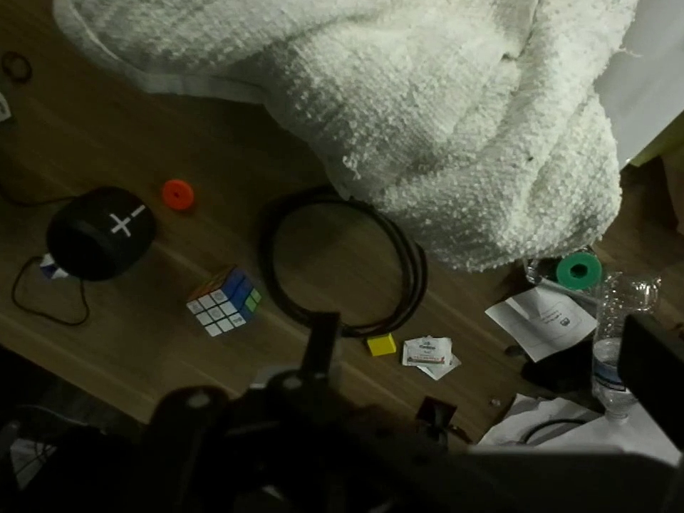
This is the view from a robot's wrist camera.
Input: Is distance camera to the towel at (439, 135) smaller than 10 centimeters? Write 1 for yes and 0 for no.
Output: 0
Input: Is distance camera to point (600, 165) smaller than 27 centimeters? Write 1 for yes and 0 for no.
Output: 1
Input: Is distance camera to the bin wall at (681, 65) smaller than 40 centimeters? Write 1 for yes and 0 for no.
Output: 1
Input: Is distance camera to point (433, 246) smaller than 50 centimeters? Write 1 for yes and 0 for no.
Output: 1
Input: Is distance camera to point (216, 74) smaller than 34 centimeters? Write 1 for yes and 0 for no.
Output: 1
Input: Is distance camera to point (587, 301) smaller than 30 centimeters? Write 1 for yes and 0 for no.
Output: 0
